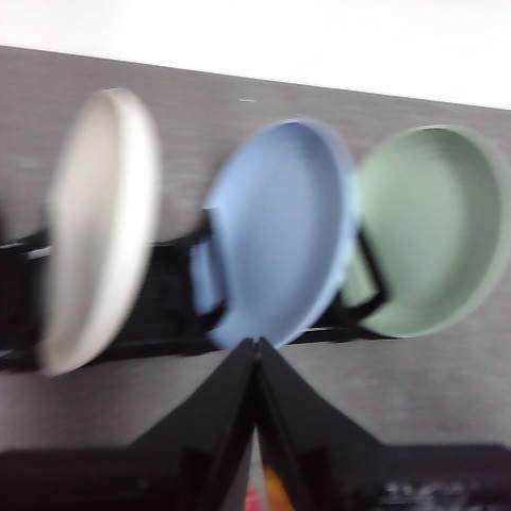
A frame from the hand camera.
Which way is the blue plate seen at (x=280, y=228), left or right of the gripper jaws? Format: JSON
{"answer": "right"}

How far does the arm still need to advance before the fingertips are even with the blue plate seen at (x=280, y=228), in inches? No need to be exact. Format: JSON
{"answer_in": 12}

